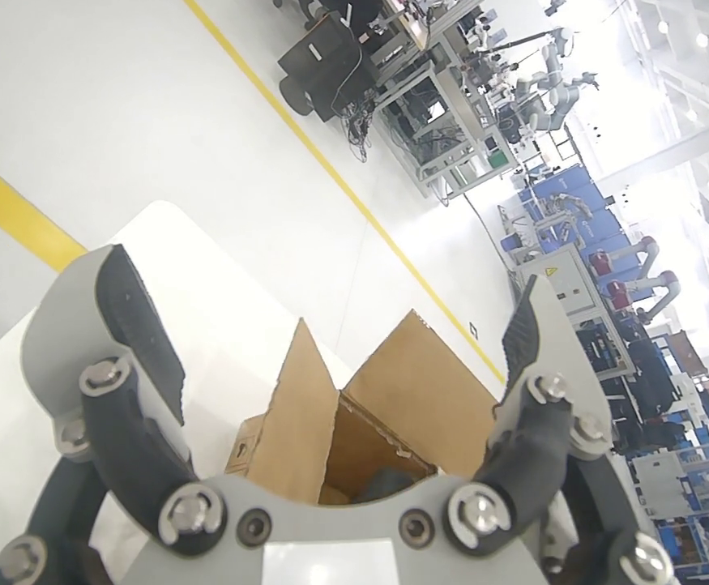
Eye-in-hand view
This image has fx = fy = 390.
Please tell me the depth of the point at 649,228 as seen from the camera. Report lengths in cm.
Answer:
around 670.0 cm
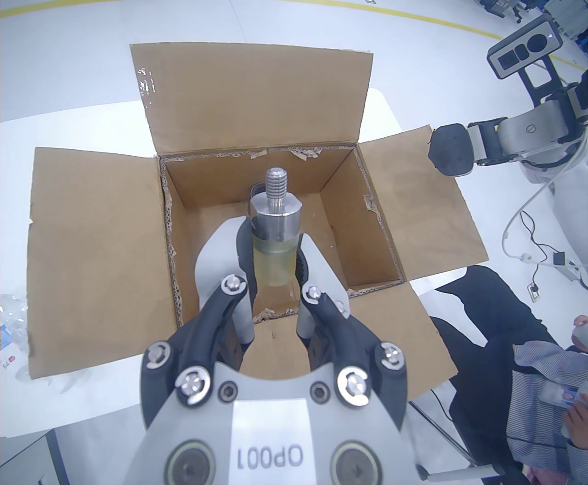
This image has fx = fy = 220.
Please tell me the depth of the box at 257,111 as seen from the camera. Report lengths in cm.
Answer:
around 28.4 cm
